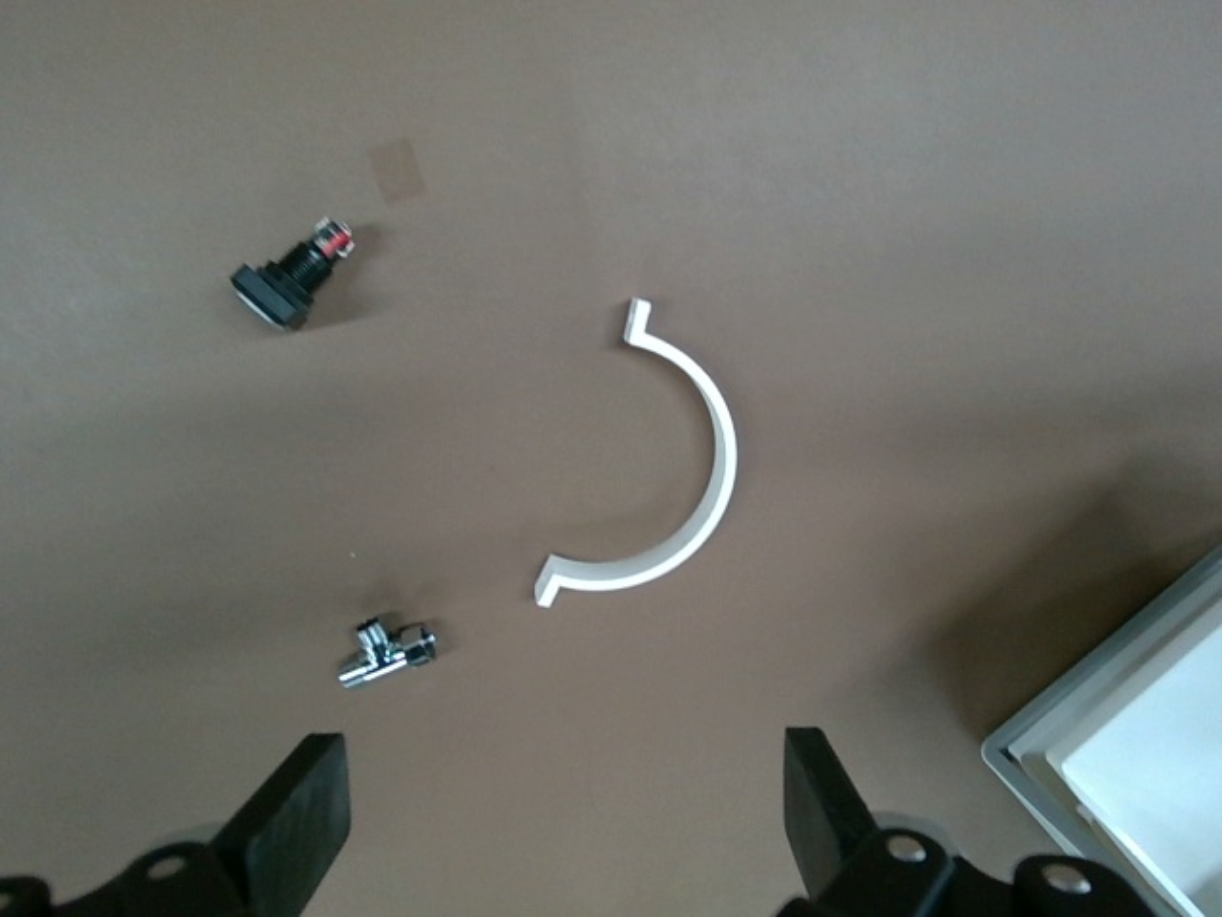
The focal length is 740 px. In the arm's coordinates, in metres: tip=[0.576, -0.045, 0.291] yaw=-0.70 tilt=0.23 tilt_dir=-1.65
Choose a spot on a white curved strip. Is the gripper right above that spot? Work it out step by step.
White curved strip: pixel (562, 574)
Where the gripper would land: (532, 437)
Gap right in the image ≈ 0.013 m
Gap up in the image ≈ -0.083 m
Image right, in the arm's axes = (cos(yaw), sin(yaw)) = (cos(-0.70), sin(-0.70)) = (0.765, -0.644)
Image up, in the arm's axes = (-sin(yaw), cos(yaw)) = (0.644, 0.765)
Move = gap right × image right + gap up × image up = 0.013 × (0.765, -0.644) + (-0.083) × (0.644, 0.765) = (-0.044, -0.072) m
Target = tip + move = (0.576, -0.045) + (-0.044, -0.072) = (0.532, -0.117) m
Distance to move = √((-0.044)² + (-0.072)²) = 0.084 m
Lined up (within 0.02 m)? 0.084 ≥ 0.02, so no
